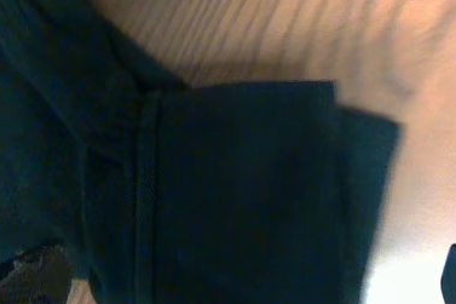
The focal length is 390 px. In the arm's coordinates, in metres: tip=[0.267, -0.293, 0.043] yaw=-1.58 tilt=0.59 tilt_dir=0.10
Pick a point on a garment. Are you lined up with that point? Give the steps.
Garment: pixel (202, 190)
Spot straight below the gripper: (265, 249)
Error right in the image ~ -0.023 m
Error up in the image ~ 0.020 m
Image right, in the arm's axes = (cos(yaw), sin(yaw)) = (cos(-1.58), sin(-1.58)) = (-0.009, -1.000)
Image up, in the arm's axes = (-sin(yaw), cos(yaw)) = (1.000, -0.009)
Move = error right * image right + error up * image up = -0.023 * (-0.009, -1.000) + 0.020 * (1.000, -0.009) = (0.020, 0.023) m
New position = tip + move = (0.267, -0.293) + (0.020, 0.023) = (0.287, -0.270) m
Distance to move = sqrt(0.020**2 + 0.023**2) = 0.030 m
Lined up (within 0.02 m)? 0.030 >= 0.02, so no
